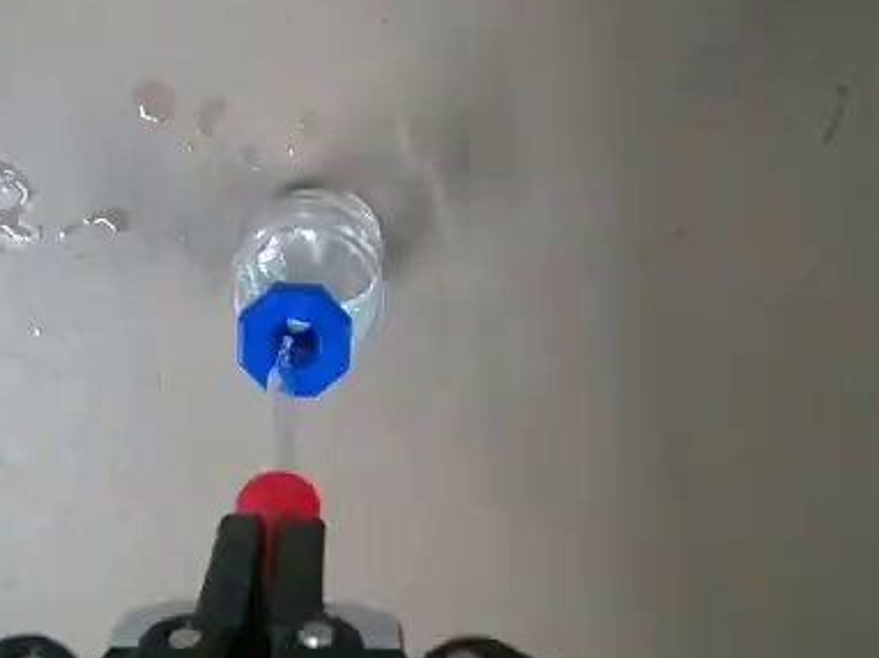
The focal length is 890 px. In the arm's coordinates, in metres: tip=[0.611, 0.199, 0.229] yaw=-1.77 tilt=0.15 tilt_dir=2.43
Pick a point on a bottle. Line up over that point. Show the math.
Bottle: pixel (309, 256)
Where the gripper would land: (326, 331)
Error right in the picture ≈ -0.007 m
Error up in the picture ≈ 0.015 m
Picture right, in the arm's axes = (cos(yaw), sin(yaw)) = (cos(-1.77), sin(-1.77)) = (-0.198, -0.980)
Picture up, in the arm's axes = (-sin(yaw), cos(yaw)) = (0.980, -0.198)
Move = error right × picture right + error up × picture up = -0.007 × (-0.198, -0.980) + 0.015 × (0.980, -0.198) = (0.016, 0.004) m
New position = tip + move = (0.611, 0.199) + (0.016, 0.004) = (0.627, 0.203) m
Distance to move = √(0.016² + 0.004²) = 0.016 m
Lined up already (within 0.02 m)? 0.016 < 0.02, so yes
